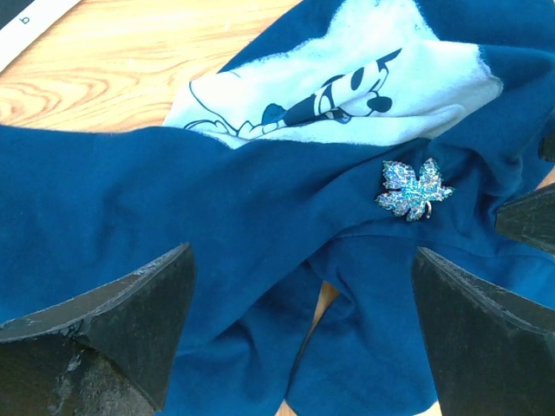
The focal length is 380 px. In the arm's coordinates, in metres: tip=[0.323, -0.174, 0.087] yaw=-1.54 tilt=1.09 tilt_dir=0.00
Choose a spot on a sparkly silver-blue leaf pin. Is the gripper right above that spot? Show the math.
Sparkly silver-blue leaf pin: pixel (414, 192)
Where the gripper would land: (297, 262)
Gap right in the picture ≈ 0.065 m
Gap up in the picture ≈ 0.040 m
Picture right, in the arm's axes = (cos(yaw), sin(yaw)) = (cos(-1.54), sin(-1.54)) = (0.031, -1.000)
Picture up, in the arm's axes = (-sin(yaw), cos(yaw)) = (1.000, 0.031)
Move = gap right × picture right + gap up × picture up = 0.065 × (0.031, -1.000) + 0.040 × (1.000, 0.031) = (0.042, -0.064) m
Goal = tip + move = (0.323, -0.174) + (0.042, -0.064) = (0.365, -0.238) m
Distance to move = √(0.042² + (-0.064)²) = 0.077 m
Lined up (within 0.02 m)? 0.077 ≥ 0.02, so no
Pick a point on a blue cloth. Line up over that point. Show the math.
Blue cloth: pixel (372, 81)
Where the gripper would land: (297, 262)
Gap right in the picture ≈ 0.037 m
Gap up in the picture ≈ 0.092 m
Picture right, in the arm's axes = (cos(yaw), sin(yaw)) = (cos(-1.54), sin(-1.54)) = (0.031, -1.000)
Picture up, in the arm's axes = (-sin(yaw), cos(yaw)) = (1.000, 0.031)
Move = gap right × picture right + gap up × picture up = 0.037 × (0.031, -1.000) + 0.092 × (1.000, 0.031) = (0.093, -0.034) m
Goal = tip + move = (0.323, -0.174) + (0.093, -0.034) = (0.416, -0.208) m
Distance to move = √(0.093² + (-0.034)²) = 0.099 m
Lined up before moving (within 0.02 m)? 0.099 ≥ 0.02, so no
